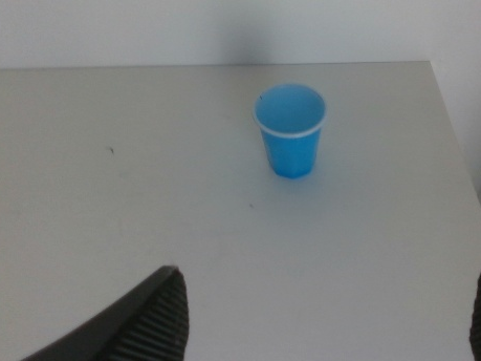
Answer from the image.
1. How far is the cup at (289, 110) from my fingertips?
approx. 37.4 centimeters
